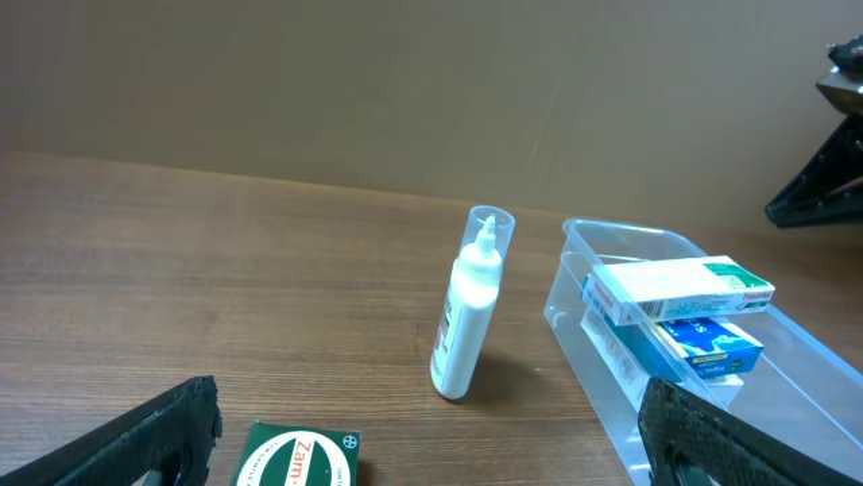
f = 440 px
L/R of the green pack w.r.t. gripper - Left.
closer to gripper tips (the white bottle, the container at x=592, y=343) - The white bottle.
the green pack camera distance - 23 cm.
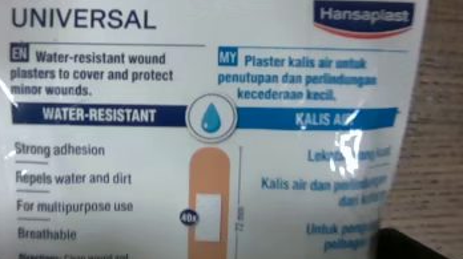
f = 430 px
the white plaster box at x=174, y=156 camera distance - 7 cm.
